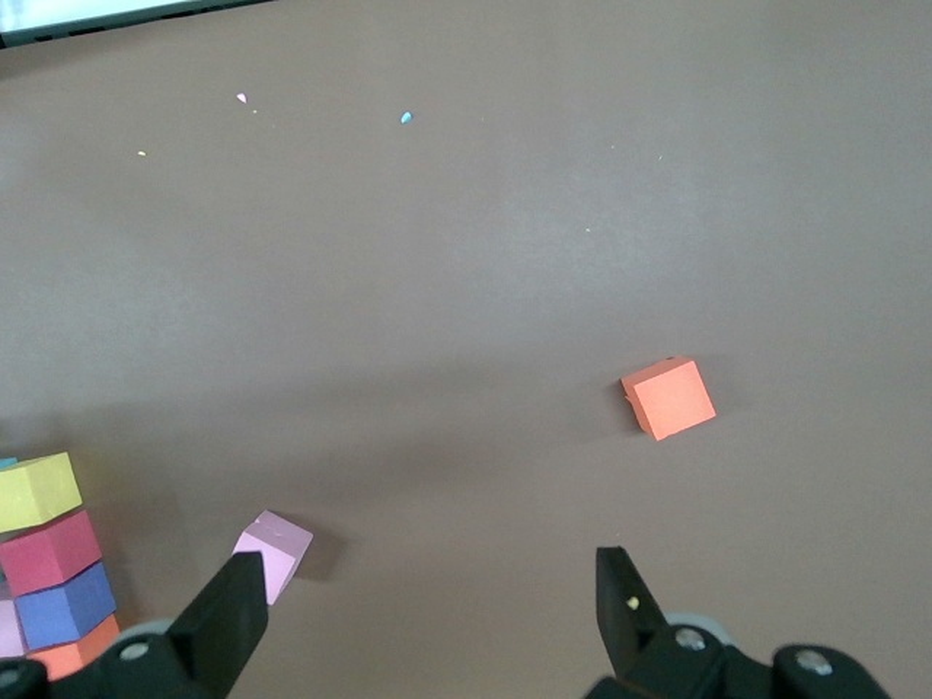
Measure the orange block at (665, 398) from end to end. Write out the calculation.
True size ≈ 6.8 cm
Edges: (636, 411), (703, 382)
Apparent size = √((703 − 636)² + (411 − 382)²) = 73 px
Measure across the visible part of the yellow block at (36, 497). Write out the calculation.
True size ≈ 6.7 cm
Edges: (29, 460), (42, 523)
Apparent size = √((42 − 29)² + (523 − 460)²) = 64 px
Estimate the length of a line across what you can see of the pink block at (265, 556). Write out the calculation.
True size ≈ 6.6 cm
Edges: (237, 541), (294, 571)
Apparent size = √((294 − 237)² + (571 − 541)²) = 64 px
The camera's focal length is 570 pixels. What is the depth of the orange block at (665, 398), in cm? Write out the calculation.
Distance = focal length × true size / apparent size = 570 × 6.8 / 73 = 53.1 cm
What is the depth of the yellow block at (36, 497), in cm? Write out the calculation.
Distance = focal length × true size / apparent size = 570 × 6.7 / 64 = 59.7 cm
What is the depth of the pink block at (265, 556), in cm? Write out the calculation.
Distance = focal length × true size / apparent size = 570 × 6.6 / 64 = 58.8 cm
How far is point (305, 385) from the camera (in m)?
0.62
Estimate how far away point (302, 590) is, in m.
0.64
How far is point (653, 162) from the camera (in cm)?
57.1
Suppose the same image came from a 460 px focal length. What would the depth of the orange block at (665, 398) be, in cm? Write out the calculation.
Distance = focal length × true size / apparent size = 460 × 6.8 / 73 = 42.8 cm
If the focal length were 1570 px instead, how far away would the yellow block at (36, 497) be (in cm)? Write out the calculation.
Distance = focal length × true size / apparent size = 1570 × 6.7 / 64 = 164.4 cm
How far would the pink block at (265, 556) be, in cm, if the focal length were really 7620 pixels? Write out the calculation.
Distance = focal length × true size / apparent size = 7620 × 6.6 / 64 = 785.8 cm
